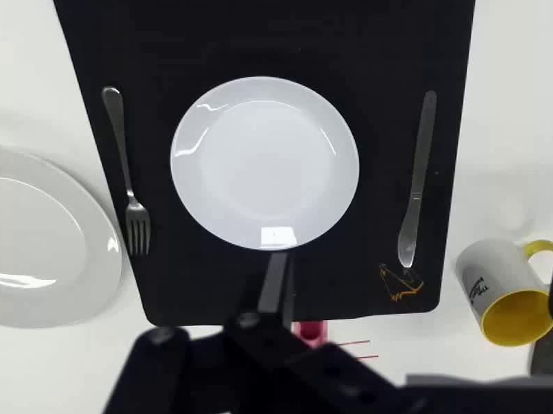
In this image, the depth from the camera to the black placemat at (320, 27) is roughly 17.0 in.
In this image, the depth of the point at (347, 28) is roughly 16.9 in.
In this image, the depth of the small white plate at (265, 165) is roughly 19.5 in.
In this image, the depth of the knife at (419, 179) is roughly 19.7 in.
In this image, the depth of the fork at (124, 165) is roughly 19.8 in.
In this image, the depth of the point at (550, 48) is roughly 16.9 in.
